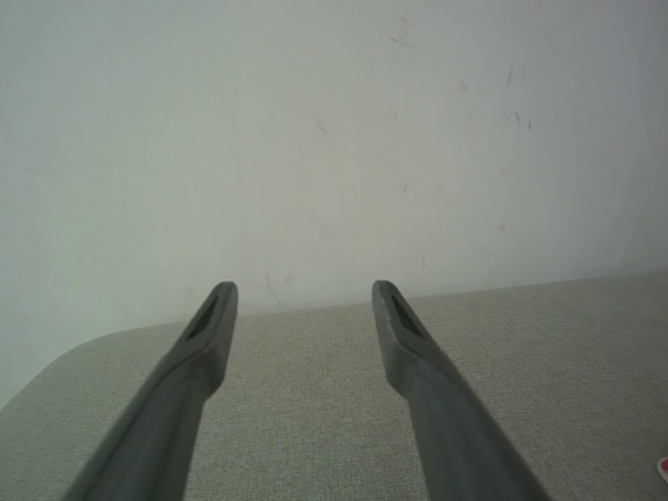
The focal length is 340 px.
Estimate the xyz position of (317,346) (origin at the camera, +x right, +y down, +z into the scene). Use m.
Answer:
(-0.018, 0.101, 0.365)

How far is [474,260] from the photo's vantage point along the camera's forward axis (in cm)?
60.0

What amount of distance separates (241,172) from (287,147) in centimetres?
8.0

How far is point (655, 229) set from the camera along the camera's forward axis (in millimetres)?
591

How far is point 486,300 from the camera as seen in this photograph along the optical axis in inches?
15.56

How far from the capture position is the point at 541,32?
454 millimetres

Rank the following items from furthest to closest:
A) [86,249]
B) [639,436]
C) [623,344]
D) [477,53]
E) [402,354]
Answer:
[86,249] > [477,53] > [623,344] > [639,436] > [402,354]

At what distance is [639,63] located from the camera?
47.6 cm

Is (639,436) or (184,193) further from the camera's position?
(184,193)

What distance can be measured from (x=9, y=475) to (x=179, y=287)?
0.349 meters

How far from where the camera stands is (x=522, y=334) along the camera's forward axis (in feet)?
1.083

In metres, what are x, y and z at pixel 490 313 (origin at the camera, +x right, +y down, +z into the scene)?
(0.165, 0.067, 0.372)

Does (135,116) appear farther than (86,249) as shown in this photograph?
No

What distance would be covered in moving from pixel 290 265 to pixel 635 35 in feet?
1.987

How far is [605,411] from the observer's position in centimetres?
24.1

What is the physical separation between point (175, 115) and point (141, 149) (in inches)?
2.98

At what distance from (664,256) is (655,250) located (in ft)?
0.078

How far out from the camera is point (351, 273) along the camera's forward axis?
600mm

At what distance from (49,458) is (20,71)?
0.498 metres

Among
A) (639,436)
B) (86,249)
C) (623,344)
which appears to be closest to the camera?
(639,436)

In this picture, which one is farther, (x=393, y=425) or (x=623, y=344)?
(x=623, y=344)

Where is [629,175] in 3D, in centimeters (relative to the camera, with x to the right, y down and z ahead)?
(47.1, -12.0, 54.7)

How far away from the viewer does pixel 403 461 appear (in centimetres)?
23.2
